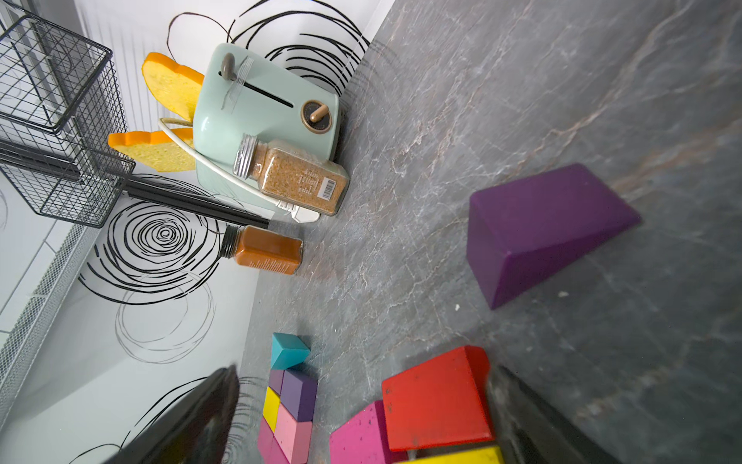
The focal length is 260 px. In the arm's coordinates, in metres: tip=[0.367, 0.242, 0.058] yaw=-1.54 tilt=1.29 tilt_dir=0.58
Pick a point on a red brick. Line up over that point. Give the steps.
Red brick: at (437, 397)
Going straight down, the gripper lands at: (440, 380)
Error right in the image ≈ -0.003 m
Error up in the image ≈ -0.006 m
Image right, in the arm's axes = (cos(yaw), sin(yaw)) = (cos(-1.54), sin(-1.54)) = (0.031, -1.000)
Image up, in the arm's axes = (-sin(yaw), cos(yaw)) = (1.000, 0.031)
Move = error right × image right + error up × image up = -0.003 × (0.031, -1.000) + (-0.006) × (1.000, 0.031) = (-0.006, 0.003) m
Goal = tip + move = (0.367, 0.242) + (-0.006, 0.003) = (0.361, 0.245) m
Length of the move = √((-0.006)² + 0.003²) = 0.007 m
Already lined up (within 0.02 m)? 0.007 < 0.02, so yes
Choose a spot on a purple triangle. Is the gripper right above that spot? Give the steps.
Purple triangle: at (538, 229)
Going straight down, the gripper lands at: (440, 380)
Error right in the image ≈ 0.056 m
Error up in the image ≈ 0.040 m
Image right, in the arm's axes = (cos(yaw), sin(yaw)) = (cos(-1.54), sin(-1.54)) = (0.031, -1.000)
Image up, in the arm's axes = (-sin(yaw), cos(yaw)) = (1.000, 0.031)
Move = error right × image right + error up × image up = 0.056 × (0.031, -1.000) + 0.040 × (1.000, 0.031) = (0.042, -0.055) m
Goal = tip + move = (0.367, 0.242) + (0.042, -0.055) = (0.409, 0.187) m
Length of the move = √(0.042² + (-0.055)²) = 0.069 m
Lined up (within 0.02 m)? 0.069 ≥ 0.02, so no
